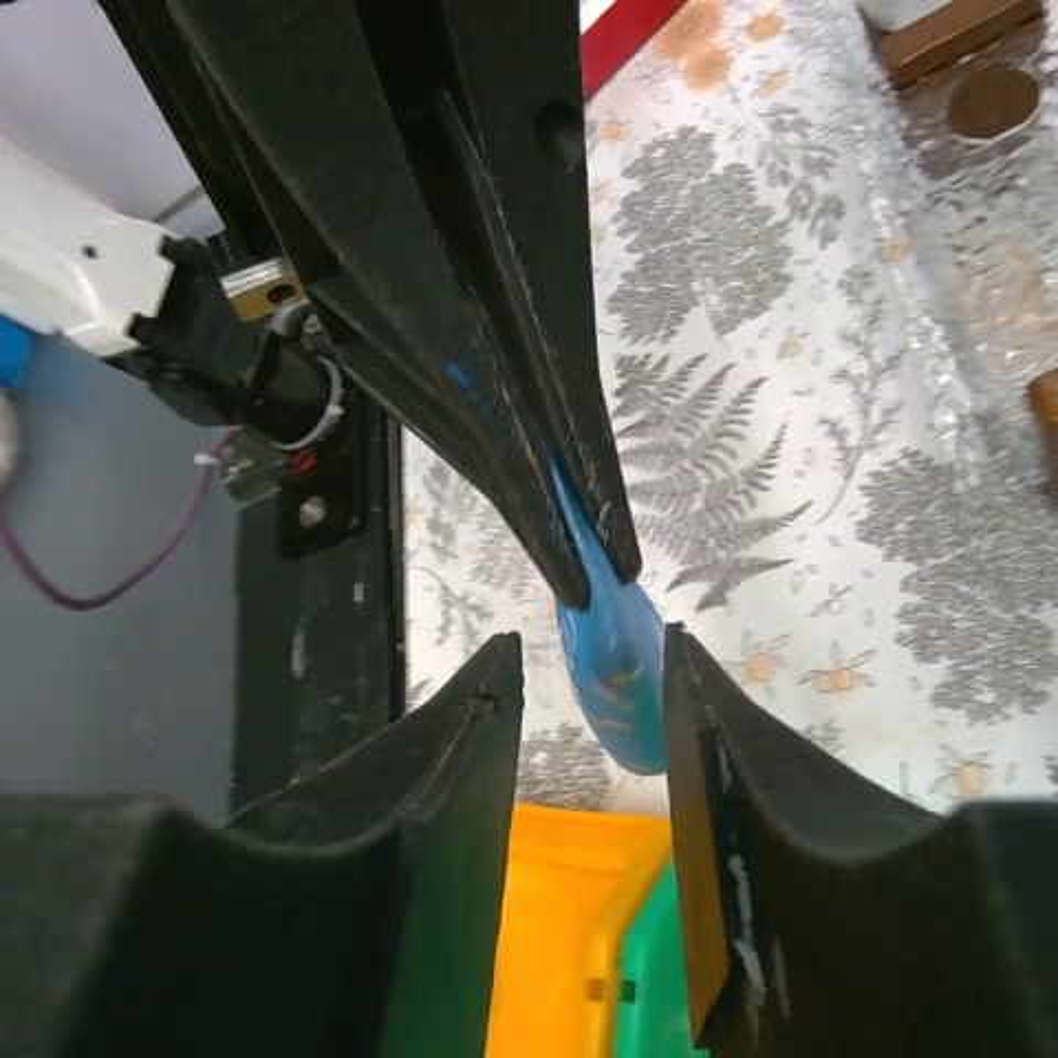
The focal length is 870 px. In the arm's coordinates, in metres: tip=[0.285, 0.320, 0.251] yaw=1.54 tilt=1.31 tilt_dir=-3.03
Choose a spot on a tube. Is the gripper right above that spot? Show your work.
Tube: at (618, 662)
Spot straight below the gripper: (637, 673)
Offset right in the image ≈ -0.004 m
Offset up in the image ≈ 0.003 m
Image right, in the arm's axes = (cos(yaw), sin(yaw)) = (cos(1.54), sin(1.54)) = (0.031, 1.000)
Image up, in the arm's axes = (-sin(yaw), cos(yaw)) = (-1.000, 0.031)
Move = offset right · image right + offset up · image up = -0.004 · (0.031, 1.000) + 0.003 · (-1.000, 0.031) = (-0.003, -0.004) m
New position = tip + move = (0.285, 0.320) + (-0.003, -0.004) = (0.282, 0.316) m
Length of the move = √((-0.003)² + (-0.004)²) = 0.005 m
Lined up (within 0.02 m)? 0.005 < 0.02, so yes
